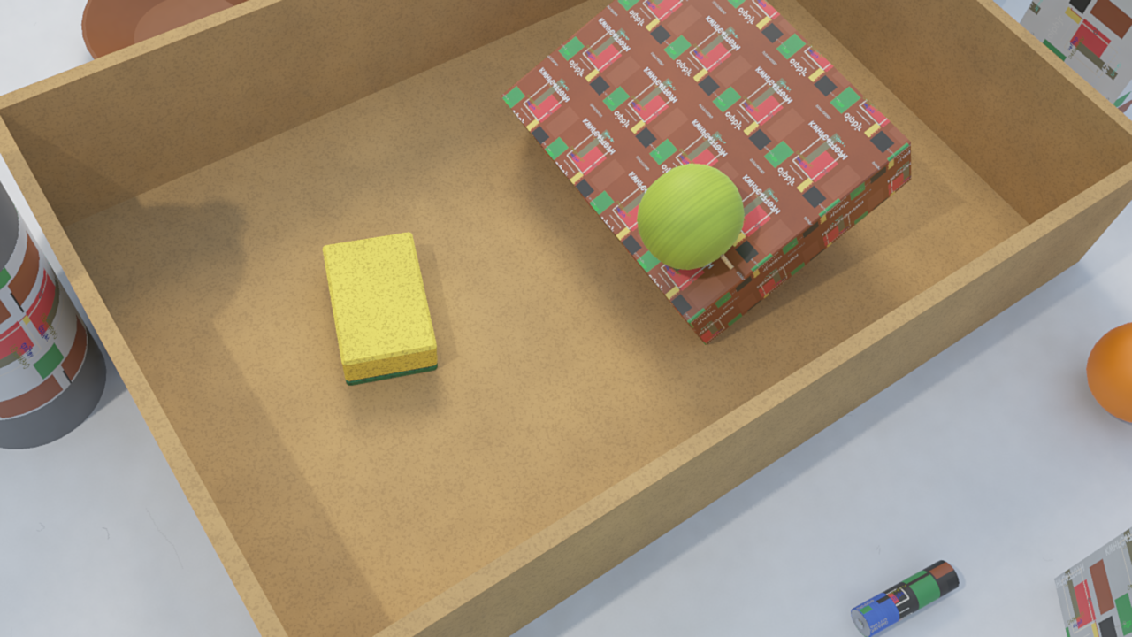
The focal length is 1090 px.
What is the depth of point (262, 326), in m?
0.704
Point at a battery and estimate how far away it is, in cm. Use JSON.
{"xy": [905, 598], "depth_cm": 62.8}
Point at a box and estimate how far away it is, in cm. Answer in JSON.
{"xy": [723, 117], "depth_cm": 69.7}
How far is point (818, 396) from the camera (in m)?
0.616
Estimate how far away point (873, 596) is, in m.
0.646
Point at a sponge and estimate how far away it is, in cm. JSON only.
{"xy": [379, 309], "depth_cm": 68.2}
